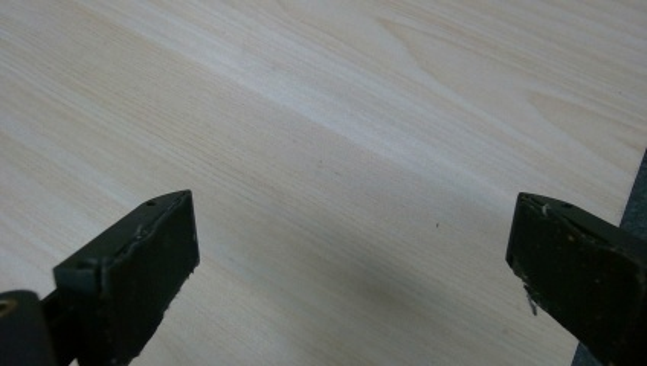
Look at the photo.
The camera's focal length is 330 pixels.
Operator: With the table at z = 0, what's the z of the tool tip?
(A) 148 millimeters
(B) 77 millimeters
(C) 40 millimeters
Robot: C
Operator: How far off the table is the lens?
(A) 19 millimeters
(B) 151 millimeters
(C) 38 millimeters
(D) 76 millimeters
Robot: B
